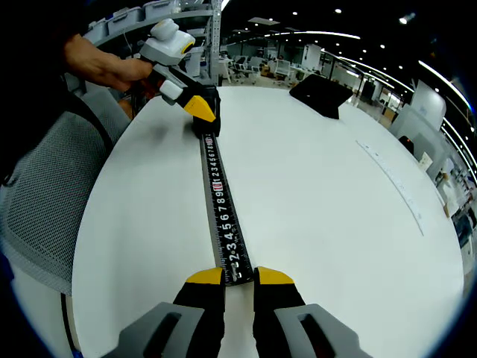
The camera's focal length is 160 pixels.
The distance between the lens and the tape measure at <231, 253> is 12 cm.
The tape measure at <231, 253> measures 3 cm across.
